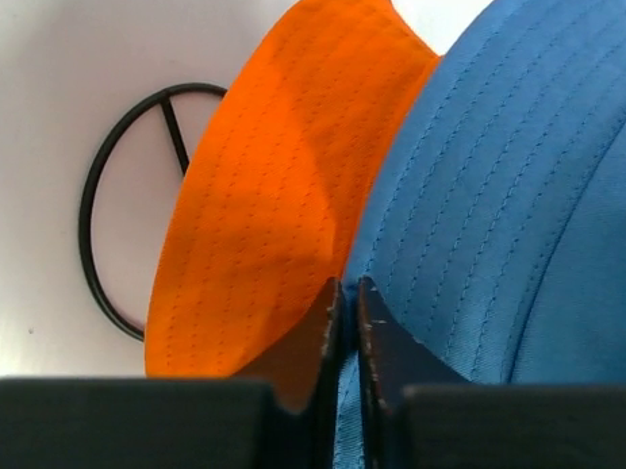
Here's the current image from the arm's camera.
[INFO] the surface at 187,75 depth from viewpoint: 27 cm
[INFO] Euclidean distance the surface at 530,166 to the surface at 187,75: 20 cm
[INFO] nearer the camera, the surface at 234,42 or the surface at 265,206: the surface at 265,206
